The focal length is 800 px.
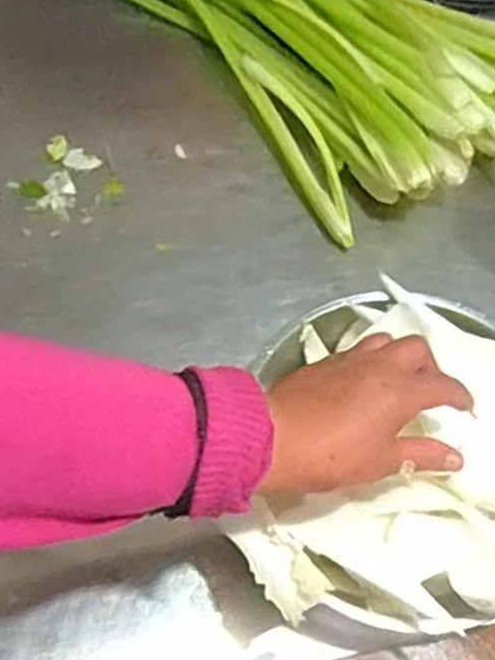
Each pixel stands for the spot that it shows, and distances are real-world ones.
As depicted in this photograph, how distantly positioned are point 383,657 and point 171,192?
44.8 cm

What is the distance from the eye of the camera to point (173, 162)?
0.781m

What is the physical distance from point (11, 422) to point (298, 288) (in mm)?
404

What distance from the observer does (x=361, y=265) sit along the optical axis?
0.723 meters

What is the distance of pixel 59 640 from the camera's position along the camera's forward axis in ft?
1.856

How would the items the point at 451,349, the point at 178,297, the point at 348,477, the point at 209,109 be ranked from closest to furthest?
the point at 348,477 → the point at 451,349 → the point at 178,297 → the point at 209,109

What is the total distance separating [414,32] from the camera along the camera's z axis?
0.776 m

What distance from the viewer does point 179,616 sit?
57.8 cm

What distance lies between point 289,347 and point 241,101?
1.053 ft

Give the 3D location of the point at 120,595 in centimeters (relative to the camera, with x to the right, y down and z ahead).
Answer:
(-9.1, 19.2, 57.9)

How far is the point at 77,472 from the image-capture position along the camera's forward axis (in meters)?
0.361

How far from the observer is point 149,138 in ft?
2.594

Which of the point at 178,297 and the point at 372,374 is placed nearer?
the point at 372,374

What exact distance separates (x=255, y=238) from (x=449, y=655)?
390 mm

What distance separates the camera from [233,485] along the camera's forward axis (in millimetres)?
408

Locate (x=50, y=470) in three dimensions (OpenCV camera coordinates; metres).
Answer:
(-0.086, 0.062, 0.354)

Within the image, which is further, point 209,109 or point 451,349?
point 209,109

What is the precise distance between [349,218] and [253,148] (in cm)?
12.4

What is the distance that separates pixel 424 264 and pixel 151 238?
0.252 meters

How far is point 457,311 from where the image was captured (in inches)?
23.86

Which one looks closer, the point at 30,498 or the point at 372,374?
the point at 30,498

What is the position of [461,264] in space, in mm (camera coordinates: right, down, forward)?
(202, -61, 742)

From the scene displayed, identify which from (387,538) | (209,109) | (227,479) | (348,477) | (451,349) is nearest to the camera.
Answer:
(227,479)
